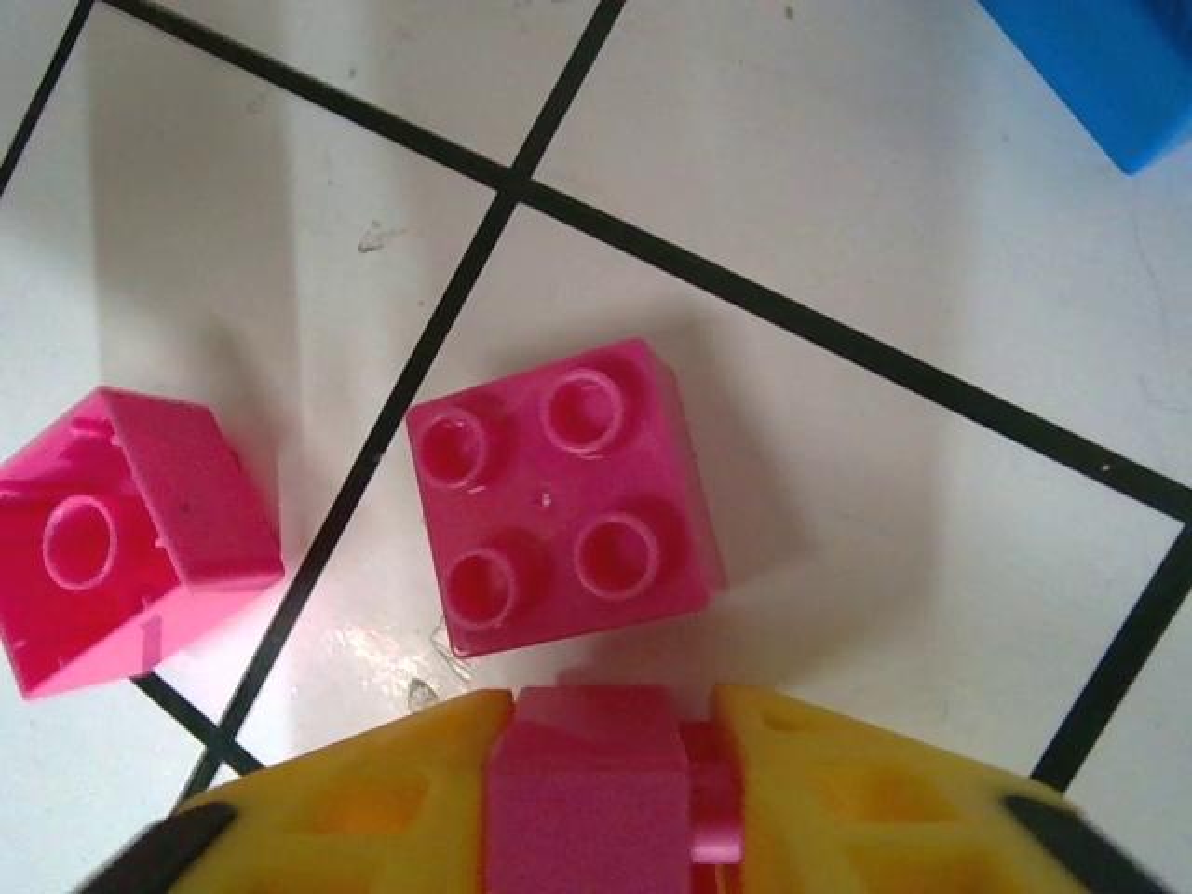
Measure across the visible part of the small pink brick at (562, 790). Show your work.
Physical size ≈ 1.9 cm
Edge pixels: (487, 790), (690, 790)
Size in pixels = 690 − 487 = 203 px
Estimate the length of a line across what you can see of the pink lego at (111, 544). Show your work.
Physical size ≈ 3.8 cm
Edge pixels: (45, 431), (173, 651)
Size in pixels = √((173 − 45)² + (651 − 431)²) = 255 px
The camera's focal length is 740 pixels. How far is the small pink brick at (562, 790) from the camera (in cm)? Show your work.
Distance = focal length × physical size / size in pixels = 740 × 1.9 / 203 = 6.9 cm
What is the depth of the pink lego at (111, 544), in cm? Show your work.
Distance = focal length × physical size / size in pixels = 740 × 3.8 / 255 = 11.0 cm
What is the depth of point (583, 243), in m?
0.11
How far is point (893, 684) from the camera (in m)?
0.09
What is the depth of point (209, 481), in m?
0.11
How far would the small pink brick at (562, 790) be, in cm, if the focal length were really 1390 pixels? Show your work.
Distance = focal length × physical size / size in pixels = 1390 × 1.9 / 203 = 13.0 cm
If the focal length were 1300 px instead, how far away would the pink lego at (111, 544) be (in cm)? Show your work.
Distance = focal length × physical size / size in pixels = 1300 × 3.8 / 255 = 19.4 cm
